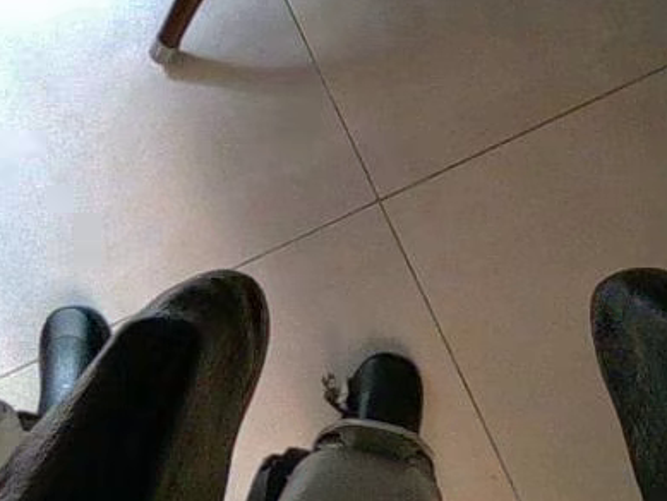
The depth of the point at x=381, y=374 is 618 mm.
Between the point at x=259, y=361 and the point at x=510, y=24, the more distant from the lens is the point at x=510, y=24.
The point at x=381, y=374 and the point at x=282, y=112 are 259 mm apart.
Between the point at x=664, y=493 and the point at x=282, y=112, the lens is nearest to the point at x=664, y=493.
